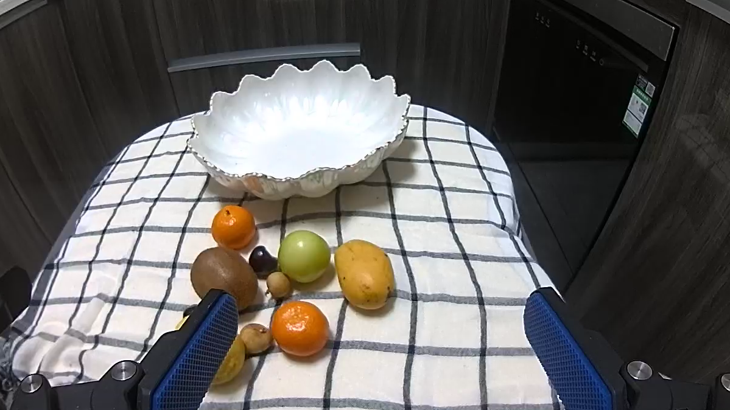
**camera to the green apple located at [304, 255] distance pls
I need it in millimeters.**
322 millimeters

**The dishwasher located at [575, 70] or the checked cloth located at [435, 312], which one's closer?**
The checked cloth

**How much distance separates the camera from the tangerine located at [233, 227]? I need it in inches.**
14.1 inches

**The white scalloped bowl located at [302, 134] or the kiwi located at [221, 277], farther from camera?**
The white scalloped bowl

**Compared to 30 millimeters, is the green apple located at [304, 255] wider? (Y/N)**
Y

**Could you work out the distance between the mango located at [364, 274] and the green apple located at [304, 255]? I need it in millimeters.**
57 millimeters

